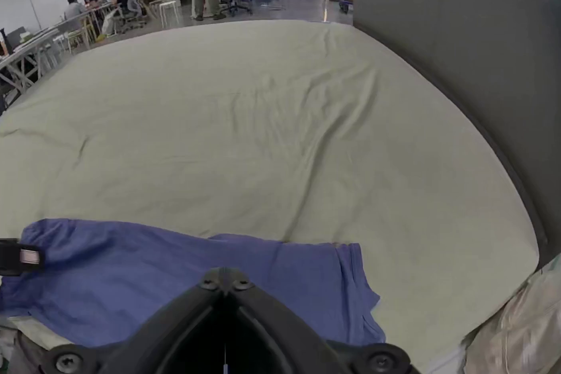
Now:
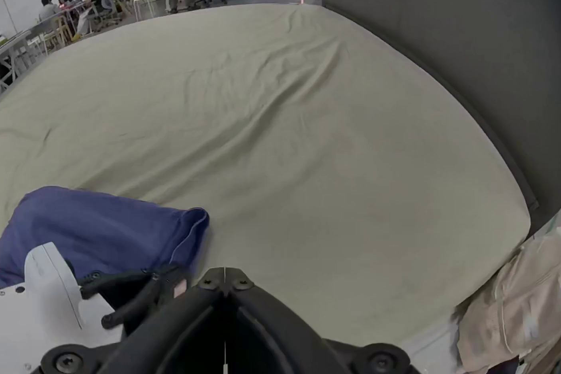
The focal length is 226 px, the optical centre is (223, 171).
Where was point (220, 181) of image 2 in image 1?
[278, 218]
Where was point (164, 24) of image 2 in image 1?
[197, 36]
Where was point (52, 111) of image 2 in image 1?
[86, 120]
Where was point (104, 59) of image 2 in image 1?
[138, 68]
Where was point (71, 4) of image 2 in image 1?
[96, 5]
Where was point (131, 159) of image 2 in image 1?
[184, 186]
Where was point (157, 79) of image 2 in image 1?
[201, 98]
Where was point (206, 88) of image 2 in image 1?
[254, 114]
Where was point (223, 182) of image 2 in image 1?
[281, 219]
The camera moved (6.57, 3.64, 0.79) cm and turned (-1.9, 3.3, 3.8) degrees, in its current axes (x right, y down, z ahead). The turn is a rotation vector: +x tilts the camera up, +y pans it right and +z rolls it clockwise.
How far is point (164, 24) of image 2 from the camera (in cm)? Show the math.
Same point in image 1: (197, 36)
Lens distortion: too large to triangulate
Depth ≈ 94.0 cm
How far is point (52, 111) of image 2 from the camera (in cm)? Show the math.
Same point in image 1: (86, 120)
Lens distortion: too large to triangulate
Depth ≈ 51.4 cm
